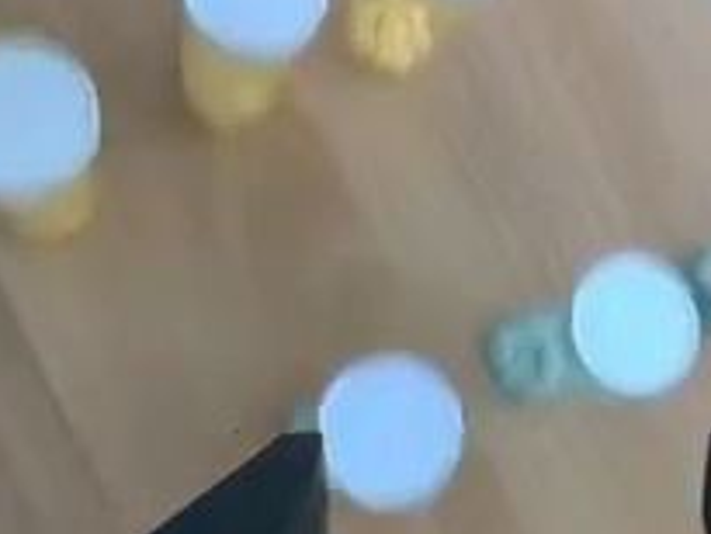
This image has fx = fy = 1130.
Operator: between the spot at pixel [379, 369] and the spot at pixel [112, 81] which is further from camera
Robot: The spot at pixel [112, 81]
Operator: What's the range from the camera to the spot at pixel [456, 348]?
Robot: About 26.8 centimetres
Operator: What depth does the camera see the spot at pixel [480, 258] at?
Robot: About 27.3 centimetres
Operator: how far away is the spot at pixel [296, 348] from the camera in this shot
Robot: About 26.0 centimetres
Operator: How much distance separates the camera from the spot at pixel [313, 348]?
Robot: About 26.1 centimetres
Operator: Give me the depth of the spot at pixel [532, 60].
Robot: About 28.4 centimetres
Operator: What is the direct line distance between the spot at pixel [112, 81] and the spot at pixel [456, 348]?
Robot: About 10.1 centimetres
